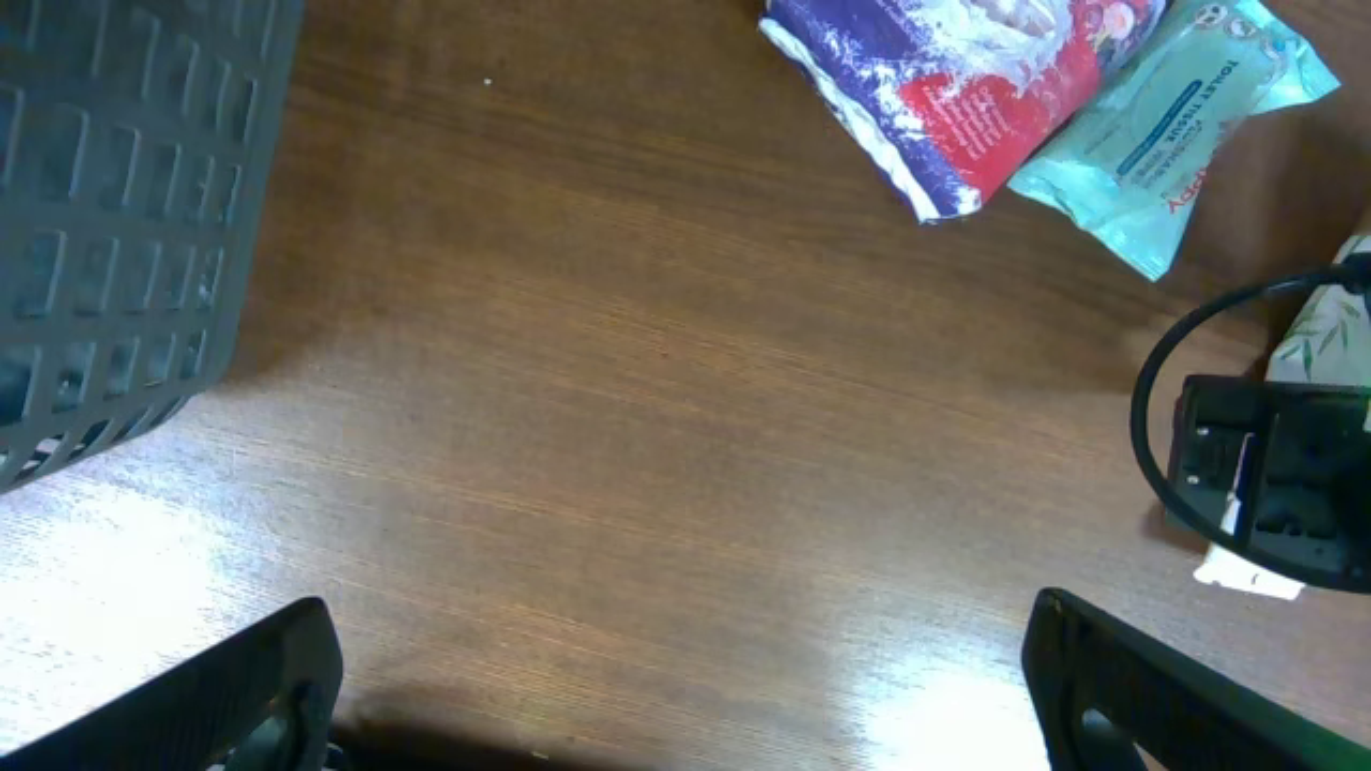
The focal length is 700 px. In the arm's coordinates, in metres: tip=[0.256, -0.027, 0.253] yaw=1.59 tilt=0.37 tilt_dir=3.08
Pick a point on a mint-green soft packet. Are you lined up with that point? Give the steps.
Mint-green soft packet: at (1226, 65)
Going straight down, the gripper lands at: (669, 409)
Offset right in the image ≈ 0.245 m
Offset up in the image ≈ 0.161 m
Image right, in the arm's axes = (cos(yaw), sin(yaw)) = (cos(1.59), sin(1.59)) = (-0.019, 1.000)
Image up, in the arm's axes = (-sin(yaw), cos(yaw)) = (-1.000, -0.019)
Move = offset right * image right + offset up * image up = 0.245 * (-0.019, 1.000) + 0.161 * (-1.000, -0.019) = (-0.166, 0.242) m
Goal = tip + move = (0.256, -0.027) + (-0.166, 0.242) = (0.090, 0.215) m
Distance to move = sqrt((-0.166)^2 + 0.242^2) = 0.293 m
Lined up (within 0.02 m)? 0.293 >= 0.02, so no
